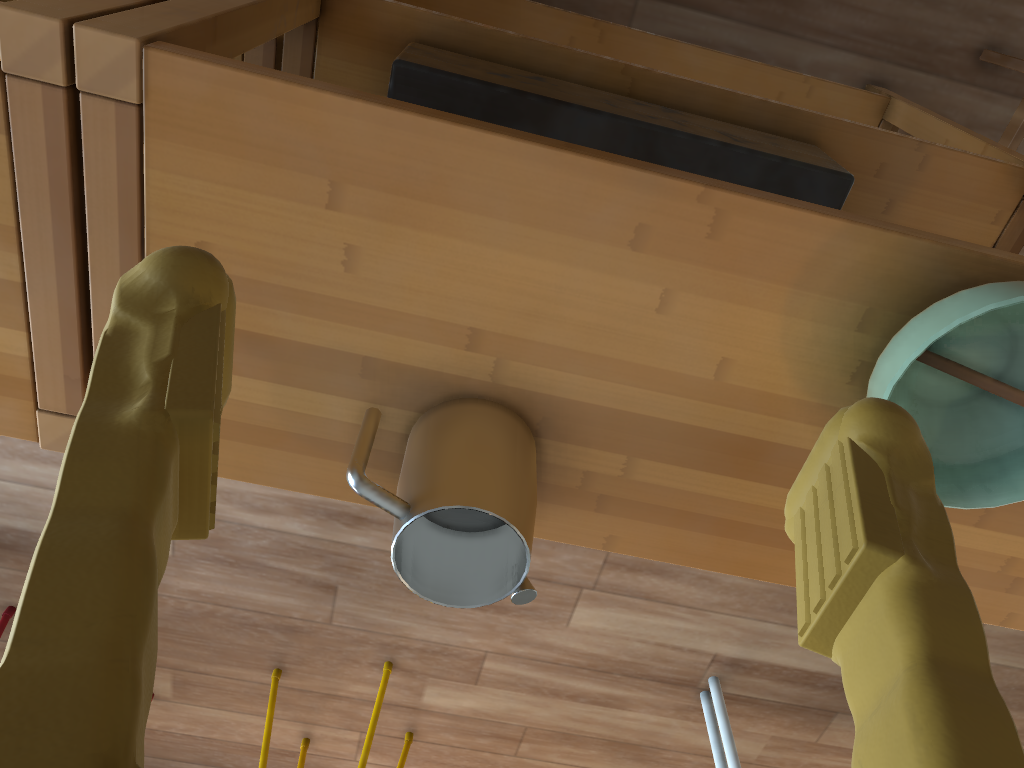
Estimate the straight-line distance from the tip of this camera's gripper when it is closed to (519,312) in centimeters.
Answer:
31.6

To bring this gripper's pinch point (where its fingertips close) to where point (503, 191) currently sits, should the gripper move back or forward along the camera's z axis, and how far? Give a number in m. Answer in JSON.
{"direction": "forward", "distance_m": 0.276}

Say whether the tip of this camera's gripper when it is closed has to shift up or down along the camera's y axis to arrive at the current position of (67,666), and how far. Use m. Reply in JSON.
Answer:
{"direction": "down", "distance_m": 0.022}

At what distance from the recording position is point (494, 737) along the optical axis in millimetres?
2057

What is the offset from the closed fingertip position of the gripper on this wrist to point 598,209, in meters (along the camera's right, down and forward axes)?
(0.043, -0.096, 0.281)

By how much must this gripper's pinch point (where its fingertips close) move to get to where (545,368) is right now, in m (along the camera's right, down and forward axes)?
(0.017, -0.011, 0.333)

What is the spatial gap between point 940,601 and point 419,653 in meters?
1.920

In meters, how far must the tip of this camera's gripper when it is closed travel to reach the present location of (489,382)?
0.339

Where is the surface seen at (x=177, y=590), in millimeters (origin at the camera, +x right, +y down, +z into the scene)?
(-777, 480, 1789)

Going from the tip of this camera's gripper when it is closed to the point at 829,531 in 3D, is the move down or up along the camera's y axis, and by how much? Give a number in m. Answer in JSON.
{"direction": "down", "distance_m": 0.021}

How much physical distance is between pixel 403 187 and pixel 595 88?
41.3cm

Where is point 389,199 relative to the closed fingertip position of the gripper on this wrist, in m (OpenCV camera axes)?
(-0.070, -0.101, 0.280)

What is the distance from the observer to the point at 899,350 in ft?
1.326

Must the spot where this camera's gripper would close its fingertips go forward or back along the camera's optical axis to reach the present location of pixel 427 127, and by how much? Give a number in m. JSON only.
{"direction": "forward", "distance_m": 0.260}

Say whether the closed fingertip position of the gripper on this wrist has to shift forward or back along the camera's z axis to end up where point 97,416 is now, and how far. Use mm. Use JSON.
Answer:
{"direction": "back", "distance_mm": 46}

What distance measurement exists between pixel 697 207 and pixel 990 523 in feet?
1.038

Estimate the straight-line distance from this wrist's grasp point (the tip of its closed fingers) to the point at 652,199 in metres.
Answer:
0.304

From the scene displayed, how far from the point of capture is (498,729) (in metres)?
2.039

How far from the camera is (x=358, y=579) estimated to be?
5.776 feet

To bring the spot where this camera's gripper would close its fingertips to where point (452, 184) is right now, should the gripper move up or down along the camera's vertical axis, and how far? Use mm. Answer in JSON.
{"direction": "up", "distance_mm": 108}
